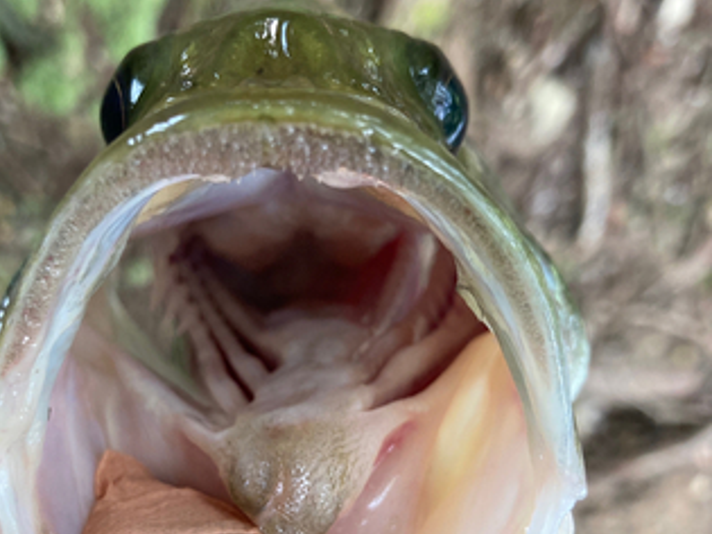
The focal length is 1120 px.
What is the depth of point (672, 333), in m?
0.58
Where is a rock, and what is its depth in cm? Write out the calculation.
Position in the image: (550, 109)
Edges: (541, 148), (554, 78)
Size in the image = sqrt((554 - 541)^2 + (148 - 78)^2) = 71 px
Real size: about 3.5 cm
Depth = focal length * real size / size in the image = 1120 * 3.5 / 71 = 55.2 cm
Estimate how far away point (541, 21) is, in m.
0.55
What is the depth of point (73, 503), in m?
0.29
